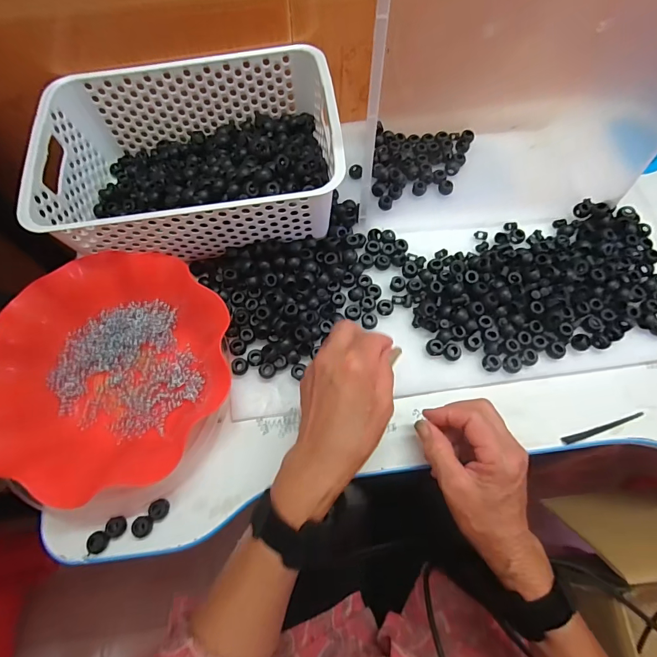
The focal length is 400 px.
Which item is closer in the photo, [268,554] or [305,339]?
[268,554]

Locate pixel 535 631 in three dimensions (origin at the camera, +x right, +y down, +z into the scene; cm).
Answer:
(15.7, 23.0, 32.1)

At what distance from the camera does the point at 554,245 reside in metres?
0.454

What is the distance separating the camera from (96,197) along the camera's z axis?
0.471m

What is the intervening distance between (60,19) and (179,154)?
191mm

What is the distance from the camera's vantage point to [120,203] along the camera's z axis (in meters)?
0.469

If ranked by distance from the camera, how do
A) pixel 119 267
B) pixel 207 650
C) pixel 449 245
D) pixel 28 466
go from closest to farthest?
pixel 207 650
pixel 28 466
pixel 119 267
pixel 449 245

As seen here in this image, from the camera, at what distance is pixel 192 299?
1.307 feet

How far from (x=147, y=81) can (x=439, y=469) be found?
0.506m

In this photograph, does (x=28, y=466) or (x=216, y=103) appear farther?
(x=216, y=103)

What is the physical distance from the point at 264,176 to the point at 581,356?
1.209 ft

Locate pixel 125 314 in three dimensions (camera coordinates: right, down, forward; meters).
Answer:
(-0.217, -0.016, 0.419)

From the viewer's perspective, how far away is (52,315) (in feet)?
1.344

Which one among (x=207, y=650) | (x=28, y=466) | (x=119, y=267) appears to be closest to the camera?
(x=207, y=650)

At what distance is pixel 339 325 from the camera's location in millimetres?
351

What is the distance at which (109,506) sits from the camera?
366 mm

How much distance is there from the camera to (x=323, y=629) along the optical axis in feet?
1.375

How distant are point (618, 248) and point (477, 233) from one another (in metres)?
0.148

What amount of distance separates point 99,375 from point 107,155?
28.9 cm

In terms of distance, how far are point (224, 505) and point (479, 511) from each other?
225mm

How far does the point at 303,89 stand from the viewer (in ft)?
1.515

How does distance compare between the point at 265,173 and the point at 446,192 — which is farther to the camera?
the point at 446,192

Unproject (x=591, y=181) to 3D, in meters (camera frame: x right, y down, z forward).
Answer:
(0.320, -0.181, 0.489)
